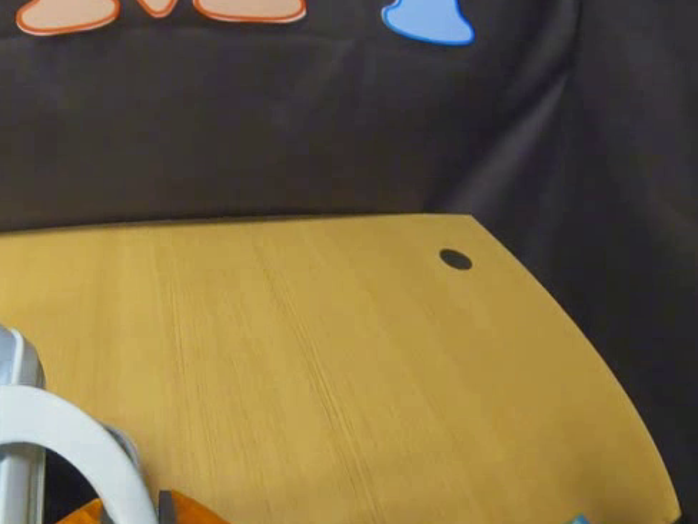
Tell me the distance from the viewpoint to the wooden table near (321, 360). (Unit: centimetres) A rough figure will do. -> approx. 46 cm
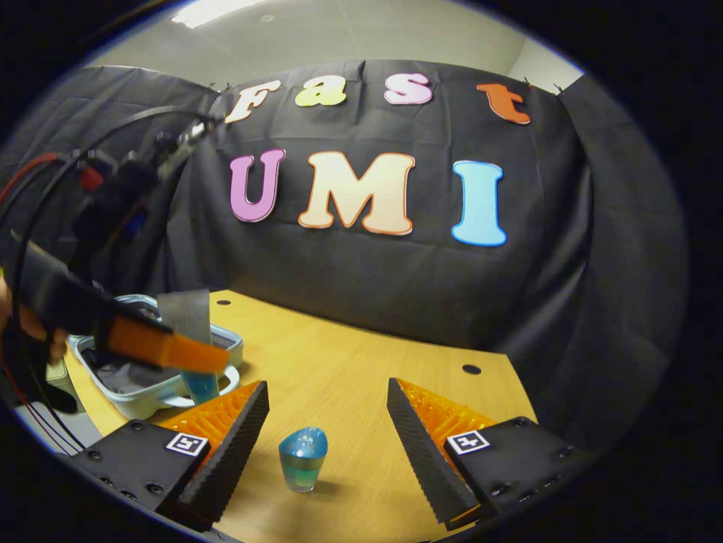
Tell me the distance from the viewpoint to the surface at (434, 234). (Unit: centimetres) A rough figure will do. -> approx. 72 cm
